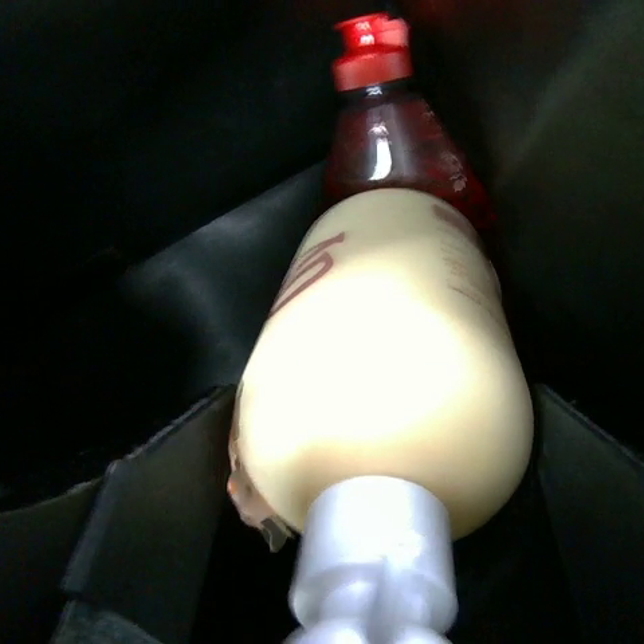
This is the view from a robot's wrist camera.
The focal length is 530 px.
Q1. fingers to the cream pump bottle near <383, 362> how far
(A) 1.2 cm (B) 2.5 cm (C) 3.6 cm (D) 1.7 cm
A1. C

Q2. How much left-right adjustment before the fingers are lined up with the dark red bottle near <391, 148> (centimeters)?
A2. 0.3 cm to the right

Q3. How far must the end effector move forward until its tips are level with the dark red bottle near <391, 148>?
(A) 9.9 cm (B) 6.1 cm (C) 3.7 cm
A3. A

